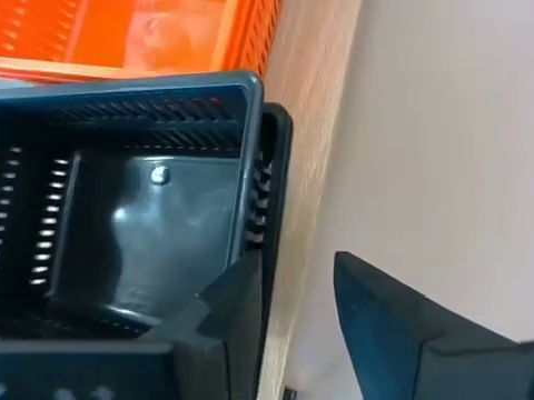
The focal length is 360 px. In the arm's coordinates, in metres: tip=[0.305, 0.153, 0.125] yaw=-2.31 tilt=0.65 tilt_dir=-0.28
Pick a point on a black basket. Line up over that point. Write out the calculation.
Black basket: pixel (53, 272)
Spot straight below the gripper: (347, 276)
Gap right in the image ~ -0.200 m
Gap up in the image ~ 0.003 m
Image right, in the arm's axes = (cos(yaw), sin(yaw)) = (cos(-2.31), sin(-2.31)) = (-0.674, -0.739)
Image up, in the arm's axes = (-sin(yaw), cos(yaw)) = (0.739, -0.674)
Move = gap right * image right + gap up * image up = -0.200 * (-0.674, -0.739) + 0.003 * (0.739, -0.674) = (0.137, 0.146) m
Target = tip + move = (0.305, 0.153) + (0.137, 0.146) = (0.442, 0.299) m
Distance to move = sqrt(0.137**2 + 0.146**2) = 0.200 m
Lined up before the move (within 0.02 m)? 0.200 >= 0.02, so no
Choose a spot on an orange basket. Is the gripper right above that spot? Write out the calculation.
Orange basket: pixel (147, 27)
Spot straight below the gripper: (347, 276)
Gap right in the image ~ -0.140 m
Gap up in the image ~ 0.192 m
Image right, in the arm's axes = (cos(yaw), sin(yaw)) = (cos(-2.31), sin(-2.31)) = (-0.674, -0.739)
Image up, in the arm's axes = (-sin(yaw), cos(yaw)) = (0.739, -0.674)
Move = gap right * image right + gap up * image up = -0.140 * (-0.674, -0.739) + 0.192 * (0.739, -0.674) = (0.236, -0.026) m
Target = tip + move = (0.305, 0.153) + (0.236, -0.026) = (0.541, 0.127) m
Distance to move = sqrt(0.236**2 + (-0.026)**2) = 0.237 m
Lined up (within 0.02 m)? 0.237 >= 0.02, so no
